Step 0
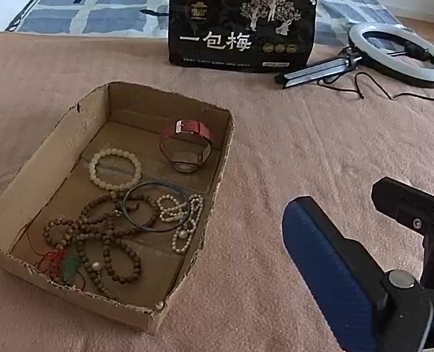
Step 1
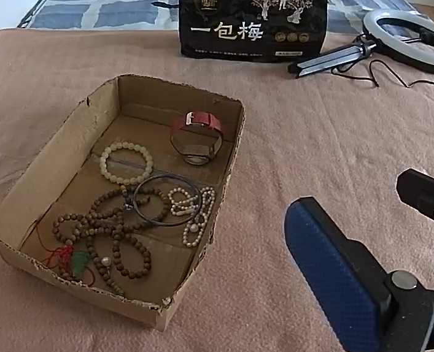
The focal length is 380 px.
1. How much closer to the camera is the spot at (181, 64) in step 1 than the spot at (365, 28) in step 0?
20.4 centimetres.
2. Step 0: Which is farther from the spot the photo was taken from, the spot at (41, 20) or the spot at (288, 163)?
The spot at (41, 20).
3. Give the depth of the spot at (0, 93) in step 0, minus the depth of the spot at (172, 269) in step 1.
14.3 centimetres.
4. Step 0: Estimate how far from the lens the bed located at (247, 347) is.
Approximately 31.3 centimetres.
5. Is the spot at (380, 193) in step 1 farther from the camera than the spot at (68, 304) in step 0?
Yes.
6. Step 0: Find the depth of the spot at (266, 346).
Approximately 31.6 centimetres.
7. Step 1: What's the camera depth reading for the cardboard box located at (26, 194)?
Approximately 32.5 centimetres.
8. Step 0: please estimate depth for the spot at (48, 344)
Approximately 28.1 centimetres.
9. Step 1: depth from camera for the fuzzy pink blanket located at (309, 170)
Approximately 44.7 centimetres.
